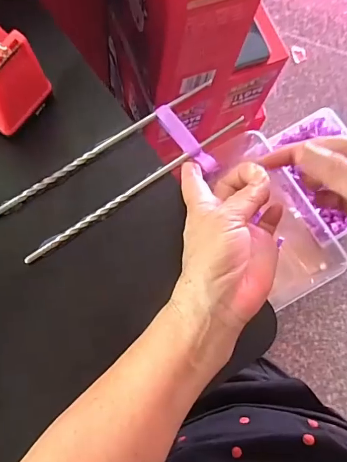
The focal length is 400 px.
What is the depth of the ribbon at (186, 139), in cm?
34.3
